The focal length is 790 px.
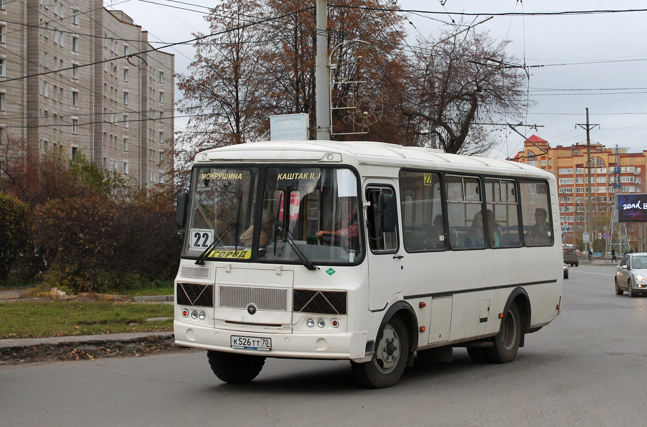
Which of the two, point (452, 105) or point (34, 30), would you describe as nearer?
point (452, 105)

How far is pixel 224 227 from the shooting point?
8.60 meters

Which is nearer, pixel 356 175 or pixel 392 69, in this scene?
pixel 356 175

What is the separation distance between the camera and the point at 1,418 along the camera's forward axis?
707cm

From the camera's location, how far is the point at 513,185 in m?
11.7

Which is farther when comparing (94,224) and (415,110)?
(415,110)

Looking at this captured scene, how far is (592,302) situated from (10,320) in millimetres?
17207

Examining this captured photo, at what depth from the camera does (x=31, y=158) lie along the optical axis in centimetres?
4384

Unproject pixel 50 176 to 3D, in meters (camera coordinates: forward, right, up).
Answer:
(41.09, -14.19, 1.92)

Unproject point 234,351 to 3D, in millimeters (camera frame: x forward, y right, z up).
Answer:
(8180, -923, -1430)

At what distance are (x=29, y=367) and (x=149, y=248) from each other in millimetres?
12196

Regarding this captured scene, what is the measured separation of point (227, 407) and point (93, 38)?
226 ft

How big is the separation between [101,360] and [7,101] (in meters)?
50.8

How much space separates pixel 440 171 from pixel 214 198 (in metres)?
2.93

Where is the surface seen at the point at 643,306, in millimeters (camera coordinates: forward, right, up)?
(22438, 9079, -2639)

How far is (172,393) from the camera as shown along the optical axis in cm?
841

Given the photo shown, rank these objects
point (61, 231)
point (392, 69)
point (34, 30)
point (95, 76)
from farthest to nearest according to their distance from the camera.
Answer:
point (95, 76) → point (34, 30) → point (392, 69) → point (61, 231)

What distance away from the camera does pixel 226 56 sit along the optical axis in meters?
32.0

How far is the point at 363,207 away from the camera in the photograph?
8.30 metres

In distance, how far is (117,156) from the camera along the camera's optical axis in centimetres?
7875

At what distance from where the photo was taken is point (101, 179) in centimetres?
5409

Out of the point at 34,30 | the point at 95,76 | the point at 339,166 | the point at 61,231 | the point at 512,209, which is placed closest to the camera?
the point at 339,166

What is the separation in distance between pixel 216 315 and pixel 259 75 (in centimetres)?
2248
